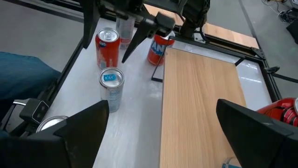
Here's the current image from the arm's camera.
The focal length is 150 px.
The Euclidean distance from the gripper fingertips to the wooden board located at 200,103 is 23 cm.
